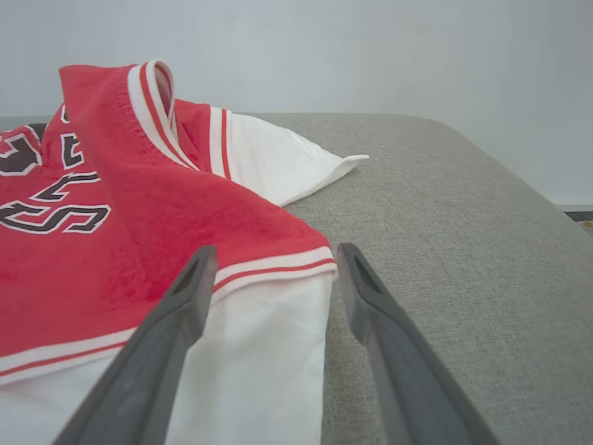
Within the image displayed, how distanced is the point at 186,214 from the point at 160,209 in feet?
0.041

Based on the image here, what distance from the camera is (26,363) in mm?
114

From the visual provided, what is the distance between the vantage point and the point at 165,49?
49.0cm

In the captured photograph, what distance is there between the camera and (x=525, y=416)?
127 mm

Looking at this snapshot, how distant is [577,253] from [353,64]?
446 millimetres

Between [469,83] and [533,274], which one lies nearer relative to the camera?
[533,274]

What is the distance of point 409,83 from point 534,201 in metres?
0.374

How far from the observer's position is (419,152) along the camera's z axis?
32.1 cm

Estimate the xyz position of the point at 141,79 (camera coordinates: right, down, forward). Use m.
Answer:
(-0.082, -0.076, 0.163)

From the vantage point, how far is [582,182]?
765 mm

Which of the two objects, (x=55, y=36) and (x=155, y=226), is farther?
(x=55, y=36)

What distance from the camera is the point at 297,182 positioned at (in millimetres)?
234

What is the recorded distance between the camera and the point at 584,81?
611mm

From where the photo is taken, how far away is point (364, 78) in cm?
55.6

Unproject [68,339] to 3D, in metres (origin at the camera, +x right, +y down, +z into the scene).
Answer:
(-0.100, 0.051, 0.125)

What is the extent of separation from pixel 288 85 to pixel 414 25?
0.742 ft

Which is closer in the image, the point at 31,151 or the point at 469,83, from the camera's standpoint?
the point at 31,151
